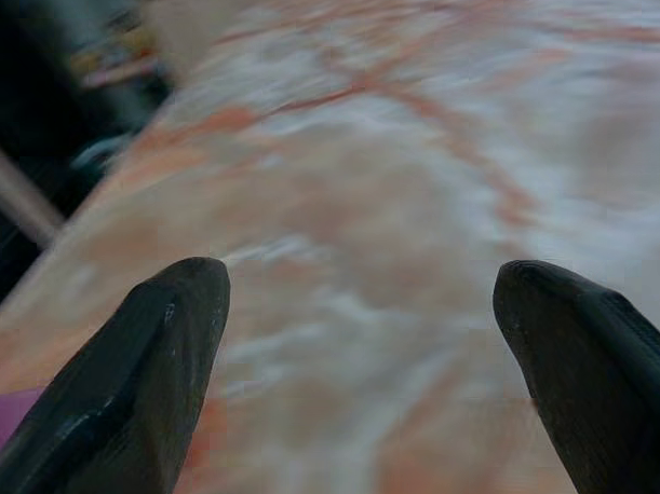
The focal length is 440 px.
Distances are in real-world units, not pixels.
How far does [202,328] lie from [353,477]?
0.111 meters

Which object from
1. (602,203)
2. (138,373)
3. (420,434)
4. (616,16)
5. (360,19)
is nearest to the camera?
(138,373)

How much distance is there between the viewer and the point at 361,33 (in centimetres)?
49.2

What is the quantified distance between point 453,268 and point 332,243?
71 mm

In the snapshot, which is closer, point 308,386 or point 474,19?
point 308,386

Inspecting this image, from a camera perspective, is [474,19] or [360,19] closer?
[474,19]

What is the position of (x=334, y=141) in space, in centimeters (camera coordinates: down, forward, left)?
(-8.0, 33.6, -0.4)

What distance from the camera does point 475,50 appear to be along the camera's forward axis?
0.399m

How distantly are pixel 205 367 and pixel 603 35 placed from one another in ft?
1.423

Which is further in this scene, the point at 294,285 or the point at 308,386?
the point at 294,285

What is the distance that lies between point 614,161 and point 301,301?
200mm

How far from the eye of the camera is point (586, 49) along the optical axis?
0.359 m

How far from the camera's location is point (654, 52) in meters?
0.333

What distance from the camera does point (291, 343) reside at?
213 millimetres

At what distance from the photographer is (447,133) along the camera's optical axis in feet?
1.022

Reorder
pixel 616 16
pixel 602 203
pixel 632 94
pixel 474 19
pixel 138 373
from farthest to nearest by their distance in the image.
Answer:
pixel 474 19, pixel 616 16, pixel 632 94, pixel 602 203, pixel 138 373

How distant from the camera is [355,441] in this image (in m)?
0.174

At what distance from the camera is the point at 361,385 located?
0.190 m

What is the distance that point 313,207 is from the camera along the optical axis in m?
0.283

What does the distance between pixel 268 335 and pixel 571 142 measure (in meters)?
0.222

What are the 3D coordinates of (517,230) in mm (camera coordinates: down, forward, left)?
(-9, 233, -100)

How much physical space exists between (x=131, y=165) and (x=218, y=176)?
3.96 inches

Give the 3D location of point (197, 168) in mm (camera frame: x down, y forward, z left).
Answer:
(-63, 353, 106)
